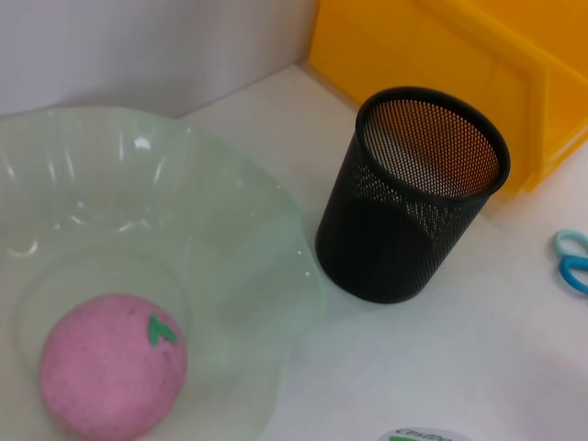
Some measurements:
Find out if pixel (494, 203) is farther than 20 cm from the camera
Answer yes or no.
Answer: yes
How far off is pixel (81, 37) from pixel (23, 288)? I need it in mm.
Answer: 142 mm
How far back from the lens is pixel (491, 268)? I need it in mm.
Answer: 387 mm
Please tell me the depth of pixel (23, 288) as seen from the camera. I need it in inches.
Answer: 12.3 in
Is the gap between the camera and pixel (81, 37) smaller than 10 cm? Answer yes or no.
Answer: no
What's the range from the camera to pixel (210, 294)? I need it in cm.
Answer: 32.9 cm
